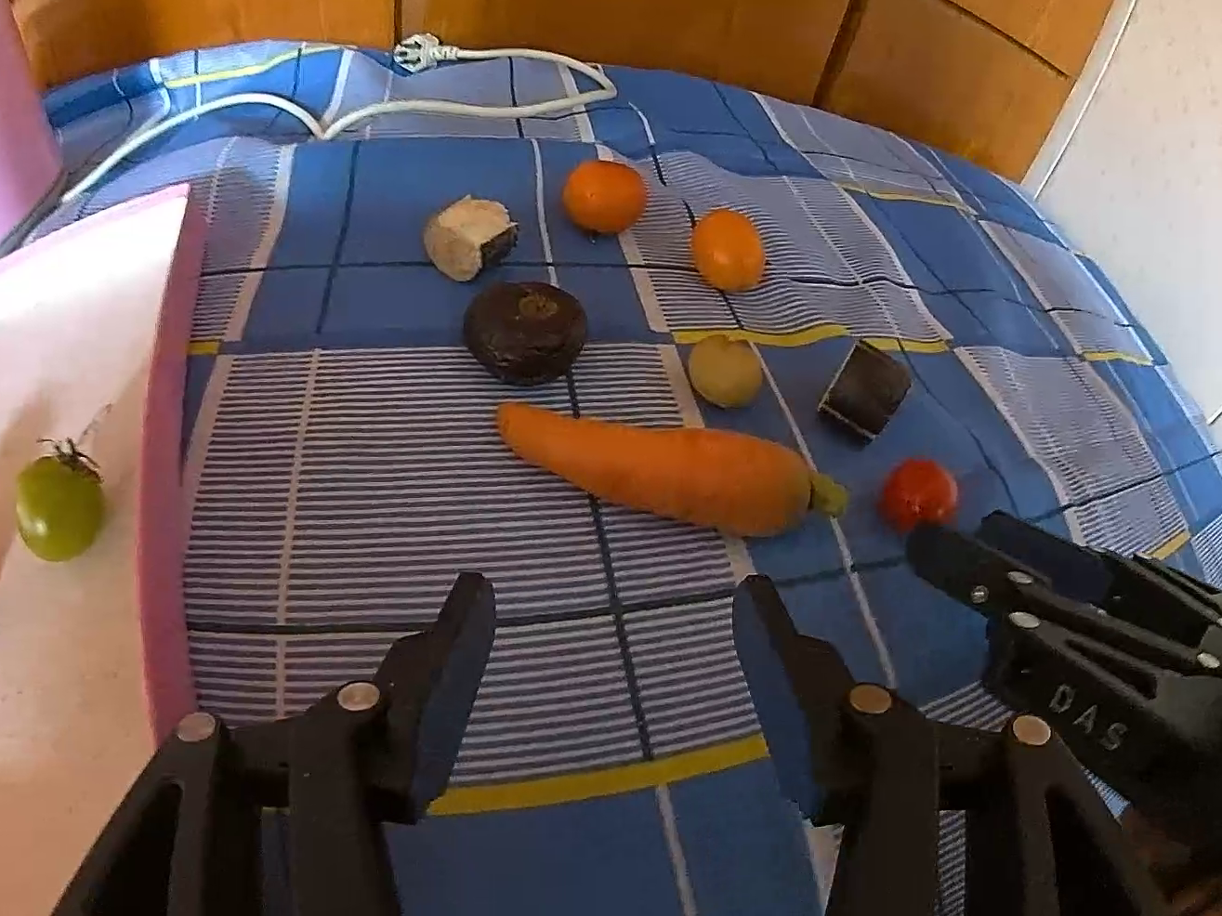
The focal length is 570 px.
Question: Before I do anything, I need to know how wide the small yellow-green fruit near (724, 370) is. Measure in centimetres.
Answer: From the image, the width of the small yellow-green fruit near (724, 370) is estimated at 2.9 cm.

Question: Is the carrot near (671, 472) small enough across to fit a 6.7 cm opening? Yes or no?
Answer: Yes.

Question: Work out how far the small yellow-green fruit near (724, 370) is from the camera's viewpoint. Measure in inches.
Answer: The small yellow-green fruit near (724, 370) lies at roughly 7.9 in from the camera.

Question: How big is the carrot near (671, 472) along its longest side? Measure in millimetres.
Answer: Measured along its longest side, the carrot near (671, 472) is about 113 mm.

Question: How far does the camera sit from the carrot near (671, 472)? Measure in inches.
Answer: In camera coordinates, the carrot near (671, 472) has a depth of 6.4 in.

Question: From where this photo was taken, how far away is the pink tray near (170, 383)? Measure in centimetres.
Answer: The distance from the camera to the pink tray near (170, 383) is 14.6 cm.

